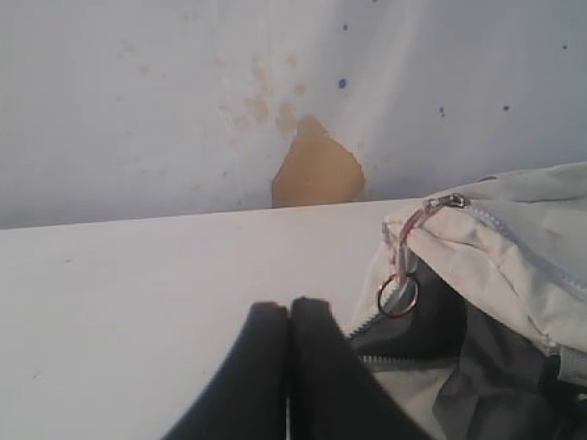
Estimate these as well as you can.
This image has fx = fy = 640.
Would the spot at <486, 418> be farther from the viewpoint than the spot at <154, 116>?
No.

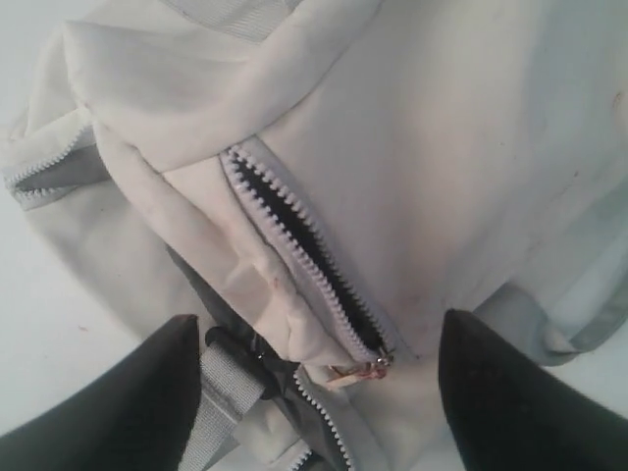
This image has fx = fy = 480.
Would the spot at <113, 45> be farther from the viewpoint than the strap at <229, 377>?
No.

